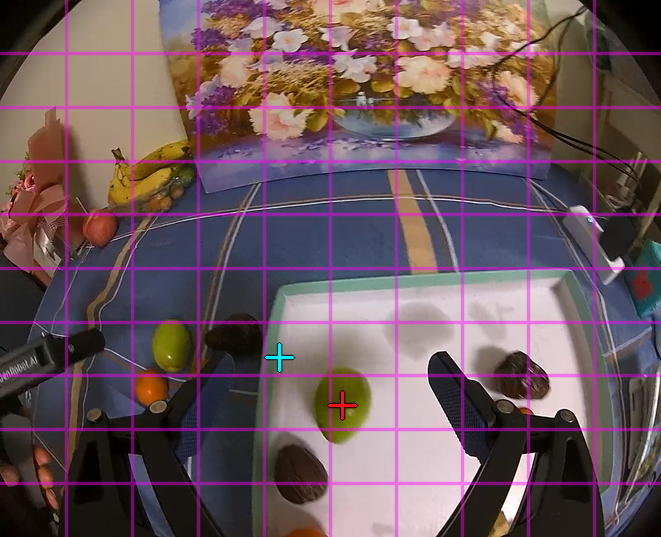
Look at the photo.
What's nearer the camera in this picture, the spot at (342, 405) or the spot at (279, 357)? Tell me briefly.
The spot at (342, 405), I think.
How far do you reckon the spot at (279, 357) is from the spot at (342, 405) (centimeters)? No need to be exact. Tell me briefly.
Around 7 cm, point to point.
